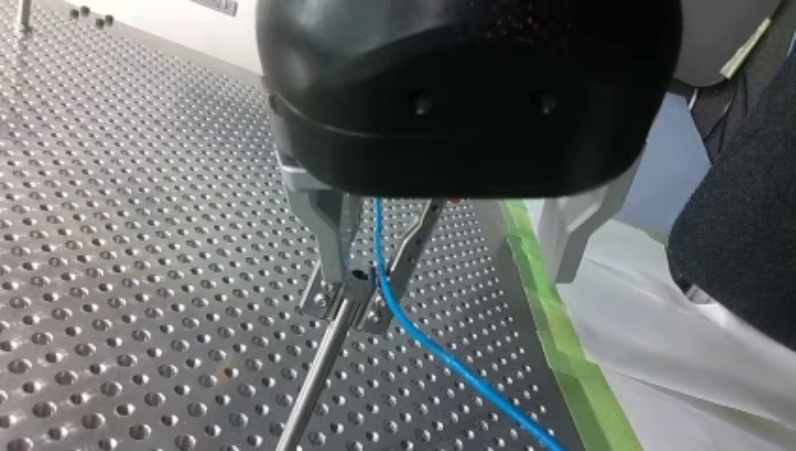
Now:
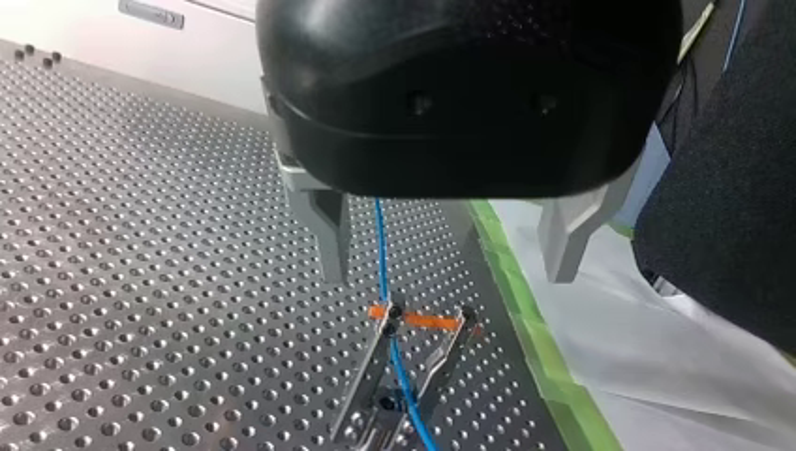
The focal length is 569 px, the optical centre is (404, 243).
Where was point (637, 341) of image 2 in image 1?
[660, 335]
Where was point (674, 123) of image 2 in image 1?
[722, 133]
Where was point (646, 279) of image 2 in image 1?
[679, 285]
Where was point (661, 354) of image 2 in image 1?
[685, 351]
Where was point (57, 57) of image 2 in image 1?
[109, 19]
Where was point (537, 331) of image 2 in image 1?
[553, 309]
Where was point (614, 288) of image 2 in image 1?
[642, 287]
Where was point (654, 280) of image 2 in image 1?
[688, 288]
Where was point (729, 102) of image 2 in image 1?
[776, 107]
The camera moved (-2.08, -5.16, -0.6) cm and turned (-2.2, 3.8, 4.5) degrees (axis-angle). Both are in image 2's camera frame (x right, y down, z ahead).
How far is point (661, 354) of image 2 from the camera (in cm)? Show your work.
In image 1: (685, 351)
Lens distortion: small
Without the rotation = (685, 351) rotated by (2.2, -3.8, -4.5) degrees = (644, 306)
Parallax in y = 306 - 354 = -48 px
Pixels from centre = 306 - 243 = 63 px
Depth = (focal length · move down - pixels from centre · move ahead) / parallax = (569 · (-5.16) - 63 · (-0.6)) / (-48) = (-2936.04 - (-37.8)) / (-48) = -2898.24 / (-48) = 60.4 cm
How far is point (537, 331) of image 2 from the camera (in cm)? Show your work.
In image 1: (553, 309)
Lens distortion: small
Without the rotation = (553, 309) rotated by (2.2, -3.8, -4.5) degrees = (517, 276)
Parallax in y = 276 - 331 = -55 px
Pixels from centre = 276 - 243 = 33 px
Depth = (focal length · move down - pixels from centre · move ahead) / parallax = (569 · (-5.16) - 33 · (-0.6)) / (-55) = (-2936.04 - (-19.8)) / (-55) = -2916.24 / (-55) = 53.0 cm
